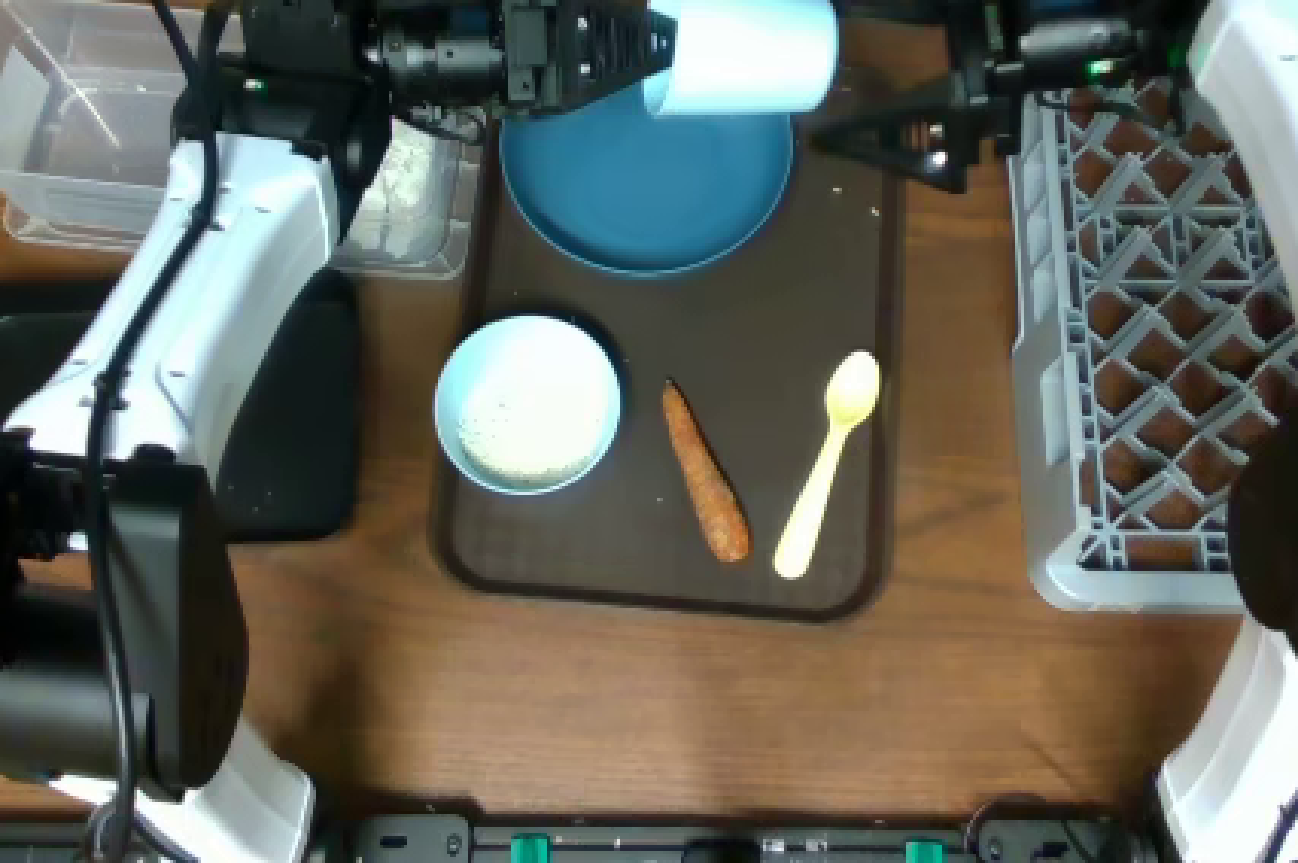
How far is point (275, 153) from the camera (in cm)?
57.7
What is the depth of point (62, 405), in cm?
47.0
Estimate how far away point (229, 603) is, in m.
0.490
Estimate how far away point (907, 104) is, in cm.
64.5
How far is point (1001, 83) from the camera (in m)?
0.645
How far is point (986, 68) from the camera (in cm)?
64.0
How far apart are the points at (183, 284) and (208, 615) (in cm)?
12.5
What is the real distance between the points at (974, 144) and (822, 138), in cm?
7.3
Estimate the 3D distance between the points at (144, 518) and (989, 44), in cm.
42.5
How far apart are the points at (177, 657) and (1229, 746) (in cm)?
45.6
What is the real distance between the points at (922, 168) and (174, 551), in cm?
39.9
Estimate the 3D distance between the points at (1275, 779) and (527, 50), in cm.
47.8
